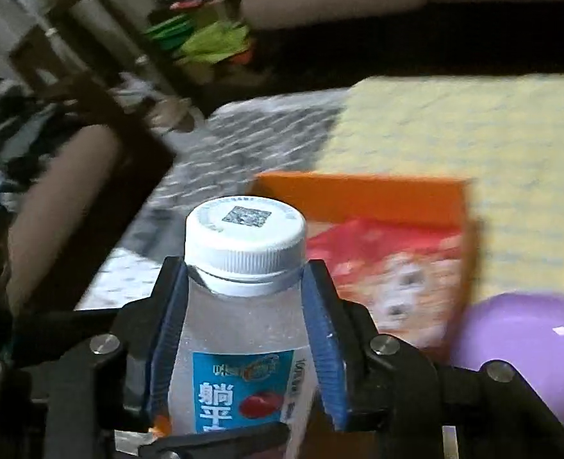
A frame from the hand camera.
1. Can you tell how far the purple bowl is from the camera? Measure in mm. Answer in a sentence.
The estimated depth of the purple bowl from the camera is 309 millimeters.
2. Is the orange box near (373, 196) more remote from the camera than the point at (131, 352)? Write 1 for yes and 0 for no.
1
3. Quick one: depth of the point at (454, 150)? Measure in mm. Answer in a sentence.
From the viewpoint of this photo, the point at (454, 150) is 476 millimeters away.
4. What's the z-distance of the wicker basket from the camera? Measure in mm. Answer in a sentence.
The camera can't see the wicker basket from here.
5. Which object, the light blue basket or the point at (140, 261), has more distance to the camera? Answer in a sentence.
I'd need a view that shows the light blue basket, and this one doesn't.
